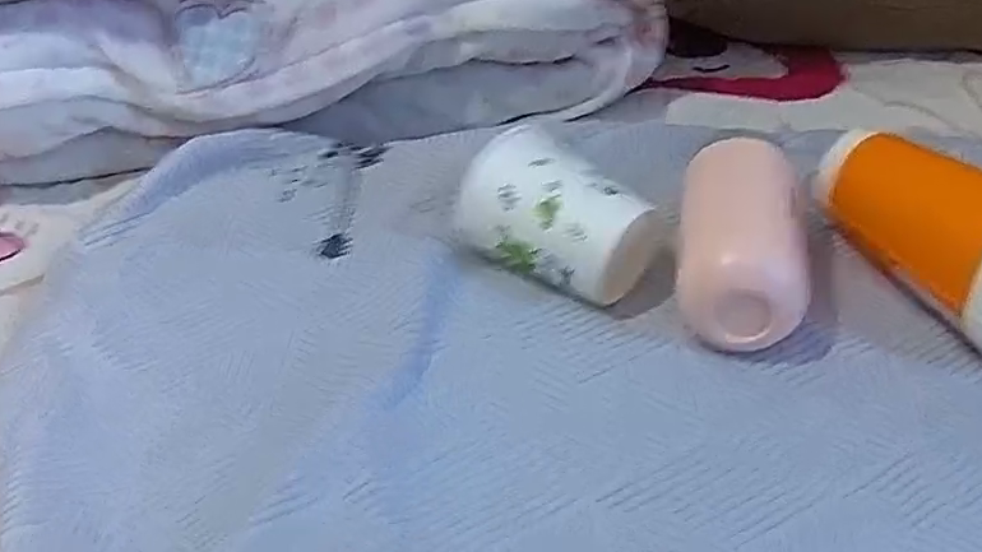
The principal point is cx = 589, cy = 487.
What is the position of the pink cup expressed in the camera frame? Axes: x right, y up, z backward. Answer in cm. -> (6.4, 7.0, -41.2)
